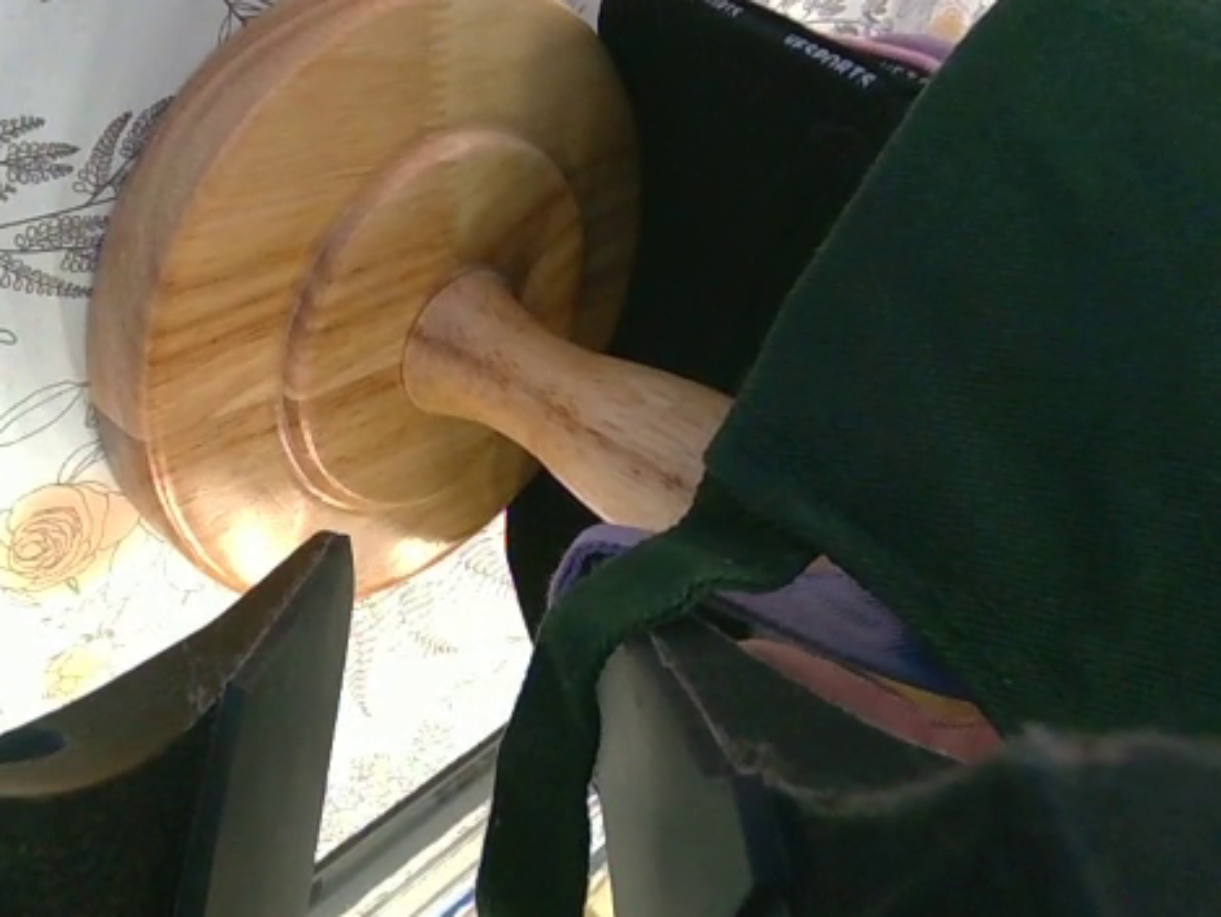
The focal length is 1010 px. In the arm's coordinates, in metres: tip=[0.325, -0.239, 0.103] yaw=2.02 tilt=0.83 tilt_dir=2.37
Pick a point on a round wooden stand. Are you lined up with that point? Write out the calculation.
Round wooden stand: at (349, 281)
Going straight down, the gripper lands at: (188, 366)
Gap right in the picture ~ 0.036 m
Gap up in the picture ~ 0.007 m
Picture right, in the arm's axes = (cos(yaw), sin(yaw)) = (cos(2.02), sin(2.02)) = (-0.434, 0.901)
Picture up, in the arm's axes = (-sin(yaw), cos(yaw)) = (-0.901, -0.434)
Move = gap right * picture right + gap up * picture up = 0.036 * (-0.434, 0.901) + 0.007 * (-0.901, -0.434) = (-0.022, 0.029) m
Goal = tip + move = (0.325, -0.239) + (-0.022, 0.029) = (0.303, -0.210) m
Length of the move = sqrt((-0.022)**2 + 0.029**2) = 0.036 m
Lined up (within 0.02 m)? 0.036 >= 0.02, so no
